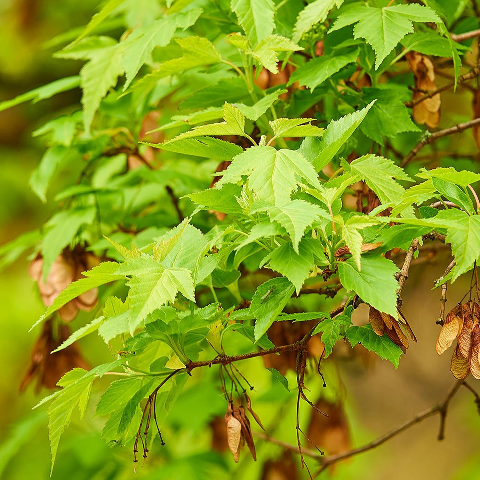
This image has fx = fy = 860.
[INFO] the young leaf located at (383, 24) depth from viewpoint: 0.468m.
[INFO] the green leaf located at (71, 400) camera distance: 0.427m.
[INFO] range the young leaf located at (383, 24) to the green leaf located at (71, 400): 0.258m.
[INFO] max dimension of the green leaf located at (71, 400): 0.061m.
